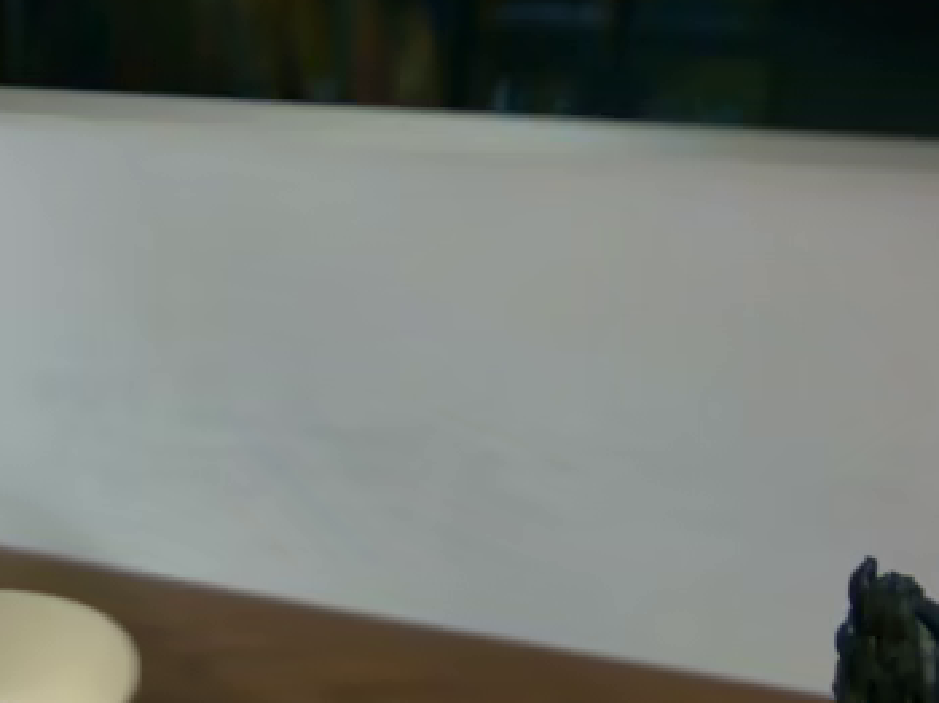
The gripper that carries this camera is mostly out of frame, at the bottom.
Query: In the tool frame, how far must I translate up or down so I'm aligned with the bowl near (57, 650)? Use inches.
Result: The gripper should go 9.4 in down.
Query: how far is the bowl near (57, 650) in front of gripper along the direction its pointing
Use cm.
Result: Approximately 26.2 cm.
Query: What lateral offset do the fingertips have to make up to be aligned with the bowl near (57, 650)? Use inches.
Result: Probably 6.7 in to the left.
